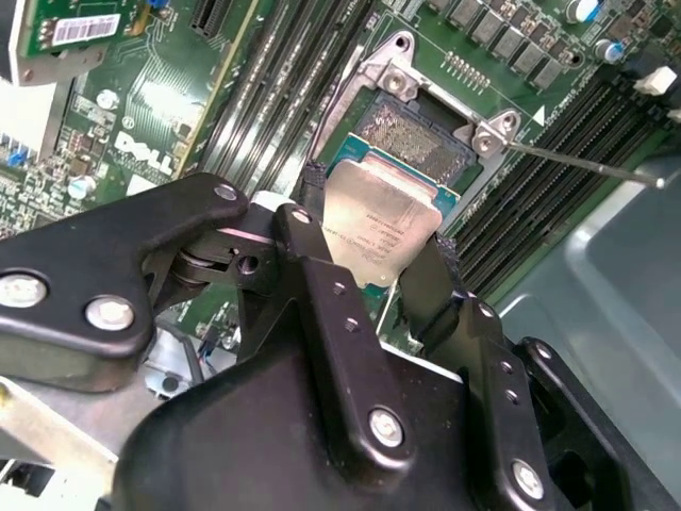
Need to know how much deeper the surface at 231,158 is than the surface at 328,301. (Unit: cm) approx. 10.5 centimetres
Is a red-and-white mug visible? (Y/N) N
